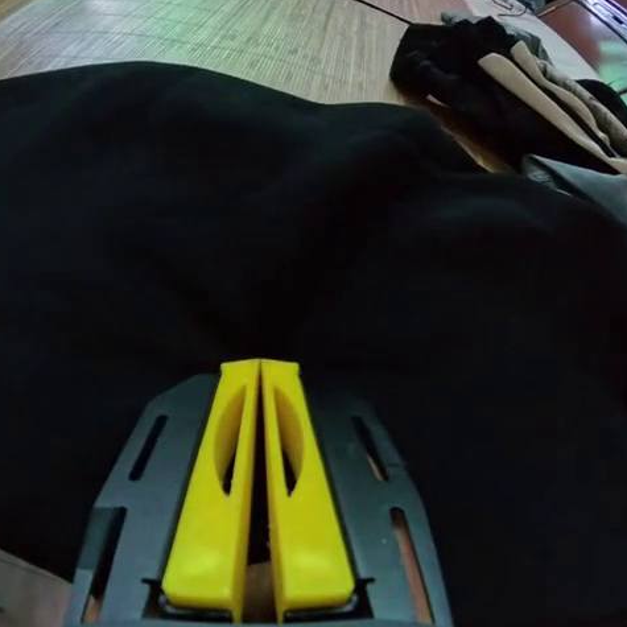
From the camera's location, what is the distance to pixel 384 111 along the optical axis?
0.28 meters

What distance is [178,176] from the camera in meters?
0.20

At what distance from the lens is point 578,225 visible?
0.27m

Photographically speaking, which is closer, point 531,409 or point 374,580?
point 374,580

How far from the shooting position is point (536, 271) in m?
0.26

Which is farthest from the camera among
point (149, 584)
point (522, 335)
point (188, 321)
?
point (522, 335)

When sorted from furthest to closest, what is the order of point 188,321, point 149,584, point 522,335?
point 522,335 > point 188,321 > point 149,584

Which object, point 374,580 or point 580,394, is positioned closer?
point 374,580

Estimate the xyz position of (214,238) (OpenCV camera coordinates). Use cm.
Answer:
(-5.0, -4.0, 18.6)

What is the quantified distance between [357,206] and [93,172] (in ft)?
0.50

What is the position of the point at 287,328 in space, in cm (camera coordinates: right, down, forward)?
(-1.4, 0.7, 19.1)

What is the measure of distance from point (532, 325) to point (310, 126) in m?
0.21

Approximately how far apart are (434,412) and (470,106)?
15.82 inches

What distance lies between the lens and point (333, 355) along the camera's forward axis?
195 mm

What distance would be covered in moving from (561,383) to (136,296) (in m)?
0.27

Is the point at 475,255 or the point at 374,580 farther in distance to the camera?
the point at 475,255

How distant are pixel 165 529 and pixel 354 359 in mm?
149

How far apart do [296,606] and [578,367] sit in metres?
0.28

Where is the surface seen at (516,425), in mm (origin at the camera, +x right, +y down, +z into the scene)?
(131, 65, 211)

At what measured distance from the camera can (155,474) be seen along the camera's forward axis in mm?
72

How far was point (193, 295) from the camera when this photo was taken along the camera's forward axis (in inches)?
6.88

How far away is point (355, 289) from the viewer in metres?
0.21

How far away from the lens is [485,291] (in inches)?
9.46
